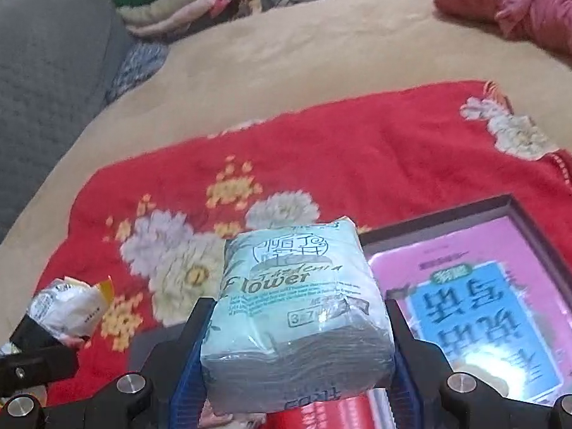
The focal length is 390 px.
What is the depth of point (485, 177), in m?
0.498
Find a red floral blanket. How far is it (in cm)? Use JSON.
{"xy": [152, 220], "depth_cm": 64.2}
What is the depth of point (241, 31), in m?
1.531
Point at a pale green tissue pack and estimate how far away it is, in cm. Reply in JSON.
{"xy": [299, 332], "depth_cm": 9.4}
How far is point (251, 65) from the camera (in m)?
1.129
